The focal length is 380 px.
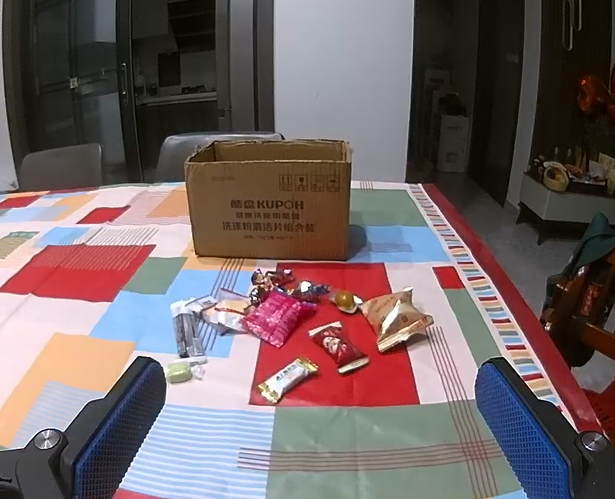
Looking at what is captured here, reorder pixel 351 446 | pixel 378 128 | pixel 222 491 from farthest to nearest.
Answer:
pixel 378 128 → pixel 351 446 → pixel 222 491

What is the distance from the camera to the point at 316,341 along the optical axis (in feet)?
1.290

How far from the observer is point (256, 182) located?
50.4 cm

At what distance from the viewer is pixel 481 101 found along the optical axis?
3.074m

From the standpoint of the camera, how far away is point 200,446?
277 mm

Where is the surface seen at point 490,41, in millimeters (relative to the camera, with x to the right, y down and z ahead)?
(1627, -1872, 2726)

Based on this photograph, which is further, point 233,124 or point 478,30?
point 478,30

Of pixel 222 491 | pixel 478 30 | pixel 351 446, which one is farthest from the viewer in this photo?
pixel 478 30

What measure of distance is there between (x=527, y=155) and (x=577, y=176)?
44.4 centimetres

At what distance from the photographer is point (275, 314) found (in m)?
0.412

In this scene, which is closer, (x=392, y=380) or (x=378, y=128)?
(x=392, y=380)

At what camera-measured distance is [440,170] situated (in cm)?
357.5

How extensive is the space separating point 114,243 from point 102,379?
346 mm

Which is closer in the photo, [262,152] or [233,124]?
[262,152]

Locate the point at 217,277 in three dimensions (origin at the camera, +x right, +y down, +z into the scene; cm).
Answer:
(-12.6, 3.9, 51.9)

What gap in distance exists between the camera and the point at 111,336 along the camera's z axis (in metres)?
0.398

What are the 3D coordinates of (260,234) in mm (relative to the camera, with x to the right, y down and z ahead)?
(-68, -22, 541)

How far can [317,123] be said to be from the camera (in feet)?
5.185

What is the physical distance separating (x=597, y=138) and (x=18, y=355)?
3.132m

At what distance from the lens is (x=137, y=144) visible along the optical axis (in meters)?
1.745

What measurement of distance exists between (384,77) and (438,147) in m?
2.256

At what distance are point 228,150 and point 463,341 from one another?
0.478 meters

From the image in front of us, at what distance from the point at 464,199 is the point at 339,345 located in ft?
9.532
